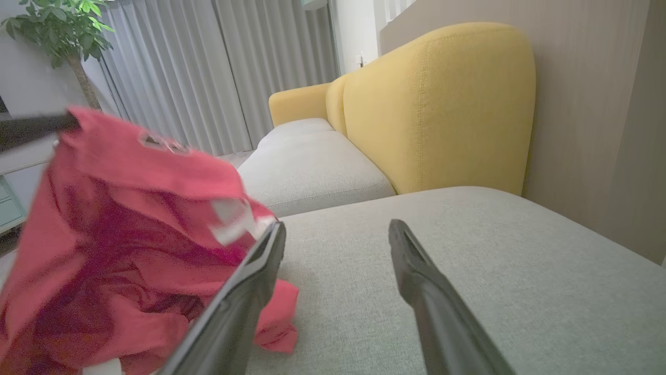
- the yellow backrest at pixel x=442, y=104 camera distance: 1.8 feet
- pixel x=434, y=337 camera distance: 0.2 feet
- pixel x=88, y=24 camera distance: 8.1 feet
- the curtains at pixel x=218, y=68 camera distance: 11.0 feet
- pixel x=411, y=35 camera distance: 4.0 feet
